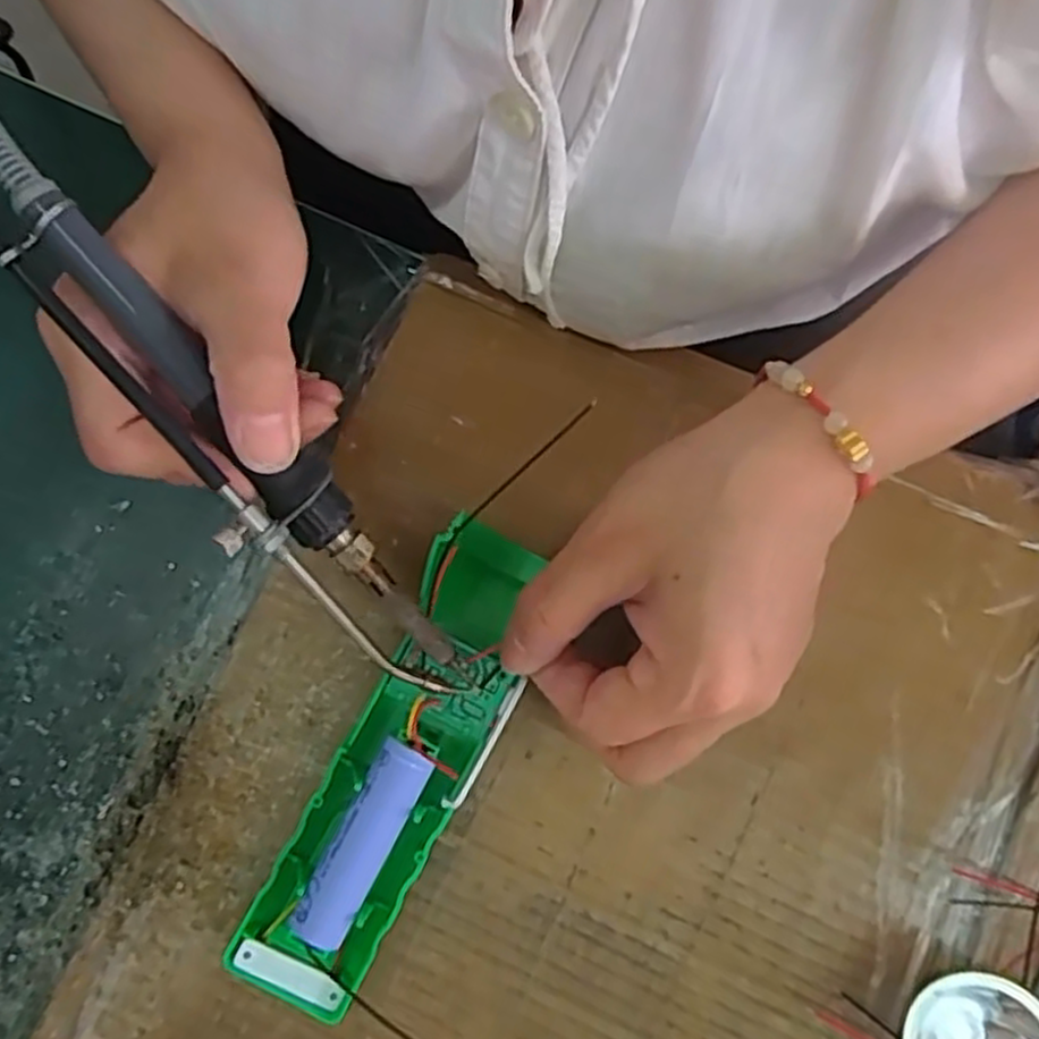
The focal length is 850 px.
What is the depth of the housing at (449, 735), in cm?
26.7
